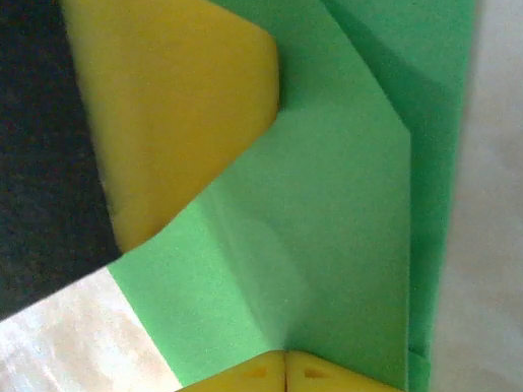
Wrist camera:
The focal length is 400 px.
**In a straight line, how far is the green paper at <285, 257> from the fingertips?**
0.029 m.

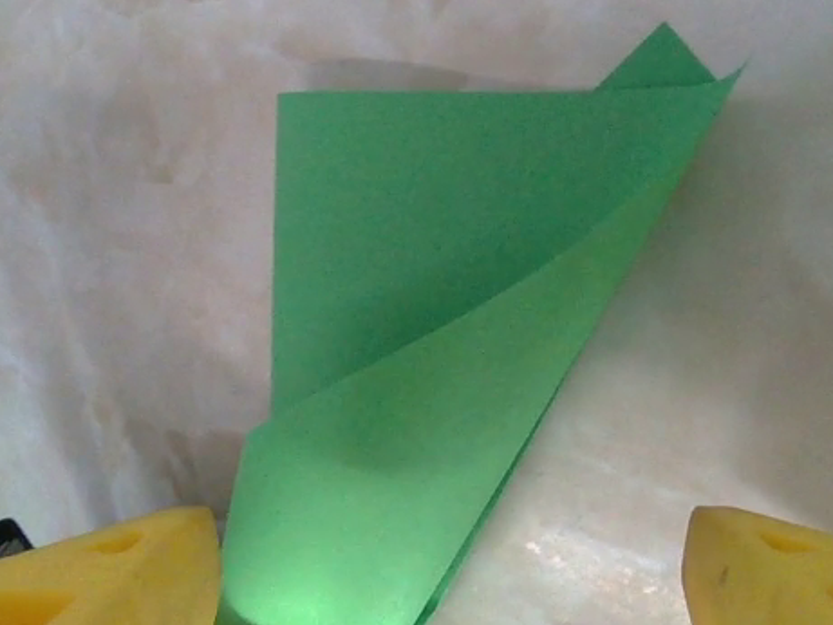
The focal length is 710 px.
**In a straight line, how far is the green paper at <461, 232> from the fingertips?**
0.053 m.

